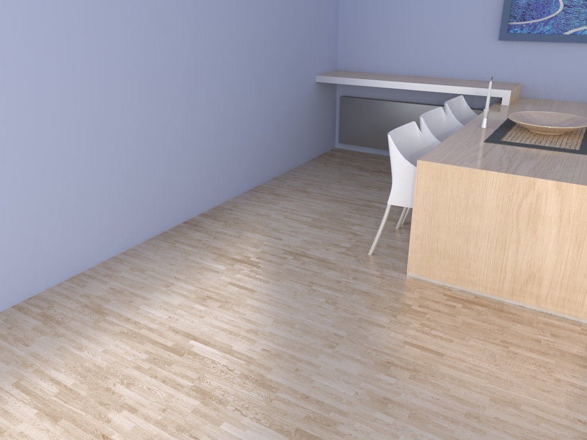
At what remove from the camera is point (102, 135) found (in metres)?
3.04

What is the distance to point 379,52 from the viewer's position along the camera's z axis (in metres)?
5.07

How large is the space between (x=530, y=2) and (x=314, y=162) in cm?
234

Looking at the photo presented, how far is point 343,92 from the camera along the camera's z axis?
214 inches

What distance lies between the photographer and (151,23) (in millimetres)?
3171

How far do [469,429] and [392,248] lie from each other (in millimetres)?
1554

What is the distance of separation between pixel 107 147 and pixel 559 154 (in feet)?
8.63

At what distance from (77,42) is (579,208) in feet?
8.94

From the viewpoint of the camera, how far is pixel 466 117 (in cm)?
425

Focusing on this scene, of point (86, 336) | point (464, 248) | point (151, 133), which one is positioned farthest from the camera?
point (151, 133)

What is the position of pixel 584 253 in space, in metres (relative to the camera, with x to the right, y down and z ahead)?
(1.42, 0.16, 2.48)

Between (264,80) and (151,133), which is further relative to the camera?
(264,80)

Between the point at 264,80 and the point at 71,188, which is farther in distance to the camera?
the point at 264,80

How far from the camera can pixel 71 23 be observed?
2.72 metres

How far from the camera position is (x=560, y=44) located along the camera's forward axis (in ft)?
13.9

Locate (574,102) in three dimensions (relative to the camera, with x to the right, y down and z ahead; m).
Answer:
(2.37, -0.99, 4.29)

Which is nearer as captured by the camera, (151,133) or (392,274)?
(392,274)

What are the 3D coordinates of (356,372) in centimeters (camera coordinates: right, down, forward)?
(28, 68, 226)

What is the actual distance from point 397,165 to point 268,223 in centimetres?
115

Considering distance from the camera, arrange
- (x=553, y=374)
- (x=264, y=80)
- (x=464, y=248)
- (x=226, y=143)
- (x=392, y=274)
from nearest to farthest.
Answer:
(x=553, y=374), (x=464, y=248), (x=392, y=274), (x=226, y=143), (x=264, y=80)

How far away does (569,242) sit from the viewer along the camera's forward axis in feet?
8.20

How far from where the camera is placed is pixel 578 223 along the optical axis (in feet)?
8.03

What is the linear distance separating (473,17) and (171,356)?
3.90 meters
